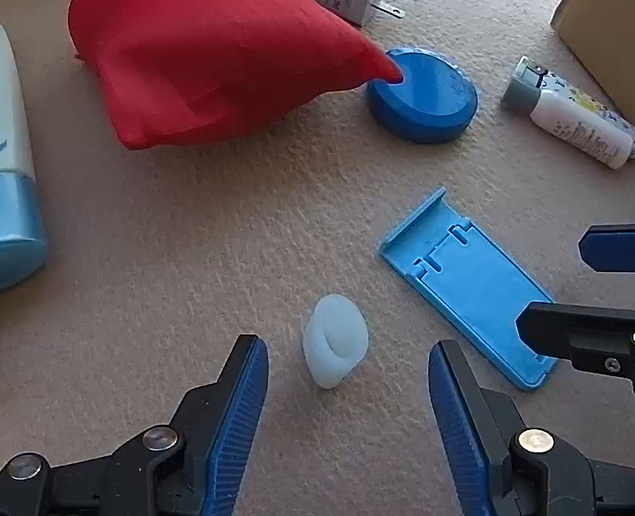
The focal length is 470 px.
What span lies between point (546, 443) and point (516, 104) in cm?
17.5

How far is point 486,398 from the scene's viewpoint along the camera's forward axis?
0.300ft

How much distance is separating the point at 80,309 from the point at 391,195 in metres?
0.12

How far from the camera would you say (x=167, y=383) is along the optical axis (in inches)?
5.51

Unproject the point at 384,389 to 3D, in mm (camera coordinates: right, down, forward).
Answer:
(21, 43, 148)

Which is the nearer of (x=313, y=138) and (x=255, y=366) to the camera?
(x=255, y=366)

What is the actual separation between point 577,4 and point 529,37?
0.127ft

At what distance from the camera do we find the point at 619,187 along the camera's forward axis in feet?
0.66

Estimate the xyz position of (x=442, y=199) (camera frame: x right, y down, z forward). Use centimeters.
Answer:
(5.0, -2.3, 18.2)

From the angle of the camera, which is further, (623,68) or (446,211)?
(623,68)

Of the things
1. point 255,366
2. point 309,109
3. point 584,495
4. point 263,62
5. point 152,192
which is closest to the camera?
point 584,495

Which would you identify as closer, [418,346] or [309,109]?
[418,346]

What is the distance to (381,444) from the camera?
0.14 meters

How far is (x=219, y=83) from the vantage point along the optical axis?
13.9cm

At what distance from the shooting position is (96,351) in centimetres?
14.0

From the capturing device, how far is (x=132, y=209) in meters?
0.16

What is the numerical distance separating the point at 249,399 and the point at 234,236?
73 millimetres

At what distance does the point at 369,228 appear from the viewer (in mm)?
172

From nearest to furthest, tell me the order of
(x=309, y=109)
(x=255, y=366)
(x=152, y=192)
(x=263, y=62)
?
(x=255, y=366)
(x=263, y=62)
(x=152, y=192)
(x=309, y=109)

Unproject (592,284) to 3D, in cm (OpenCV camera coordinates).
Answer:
(11.5, 1.3, 17.5)

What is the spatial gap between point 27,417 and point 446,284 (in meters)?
0.15

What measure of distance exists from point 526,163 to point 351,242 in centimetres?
9.5

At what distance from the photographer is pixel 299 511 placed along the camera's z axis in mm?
129
